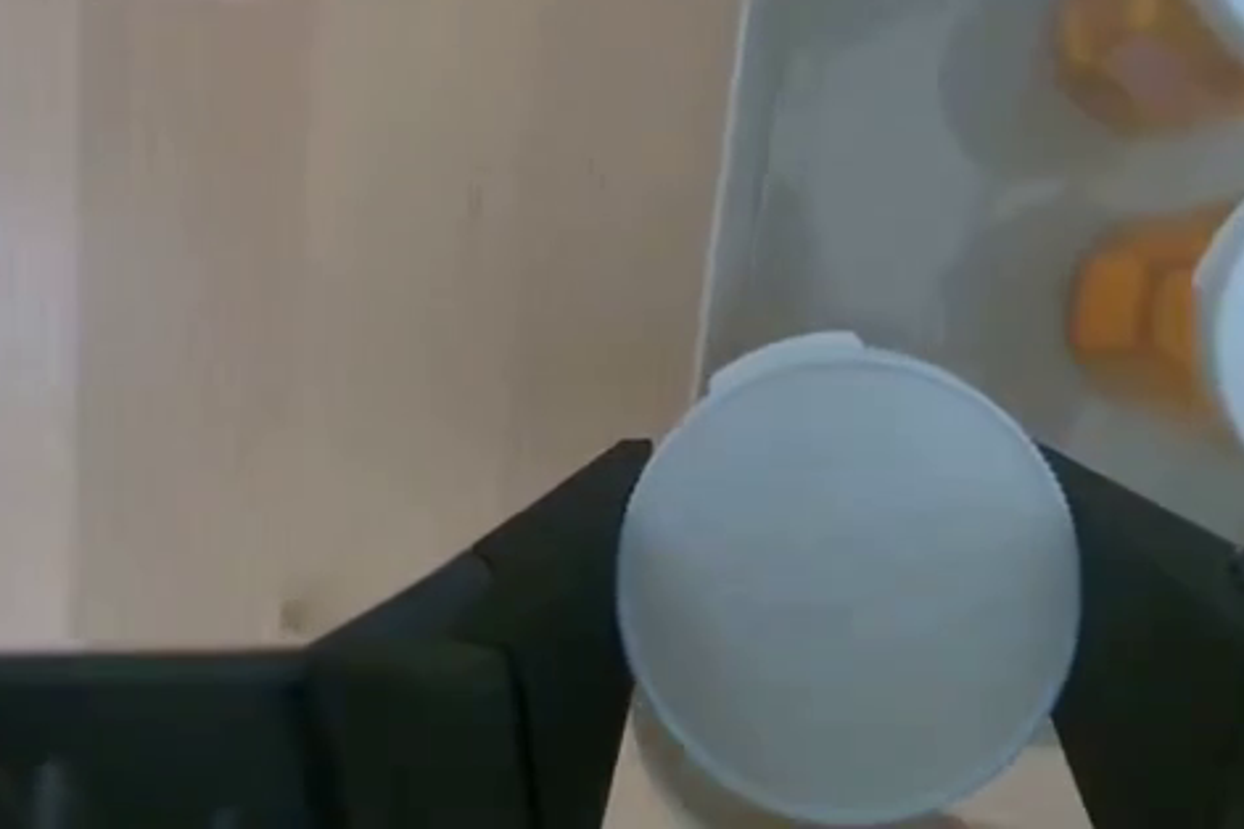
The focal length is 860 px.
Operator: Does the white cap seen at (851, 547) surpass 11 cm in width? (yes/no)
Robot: no
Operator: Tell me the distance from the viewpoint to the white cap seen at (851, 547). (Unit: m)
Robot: 0.082 m
